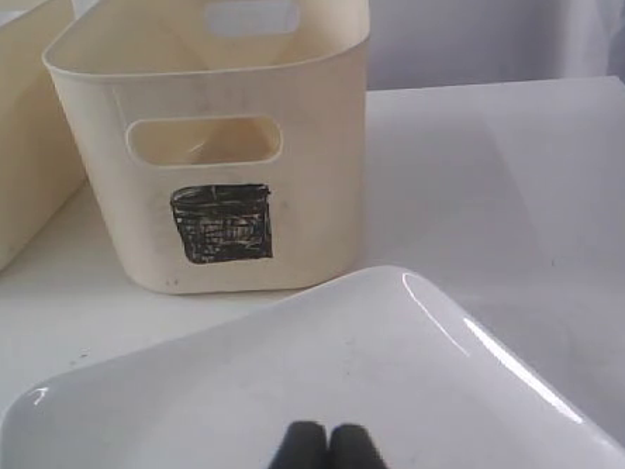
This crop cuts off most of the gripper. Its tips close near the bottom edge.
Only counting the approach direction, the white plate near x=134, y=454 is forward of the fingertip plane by 17.6 cm.
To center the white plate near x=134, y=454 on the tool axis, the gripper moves 8.6 cm to the left and 11.6 cm down.
